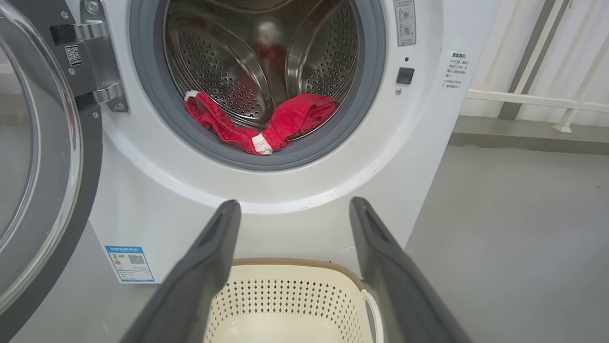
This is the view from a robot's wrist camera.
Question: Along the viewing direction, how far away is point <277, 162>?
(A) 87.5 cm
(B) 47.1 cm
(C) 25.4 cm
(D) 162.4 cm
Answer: (B)

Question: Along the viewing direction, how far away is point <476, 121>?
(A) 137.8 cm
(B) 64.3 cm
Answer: (A)

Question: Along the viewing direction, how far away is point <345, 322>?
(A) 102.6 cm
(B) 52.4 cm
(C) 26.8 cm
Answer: (B)

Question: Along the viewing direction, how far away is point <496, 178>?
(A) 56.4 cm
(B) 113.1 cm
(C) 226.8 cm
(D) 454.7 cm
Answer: (B)

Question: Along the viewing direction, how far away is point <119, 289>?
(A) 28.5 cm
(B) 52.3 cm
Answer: (B)

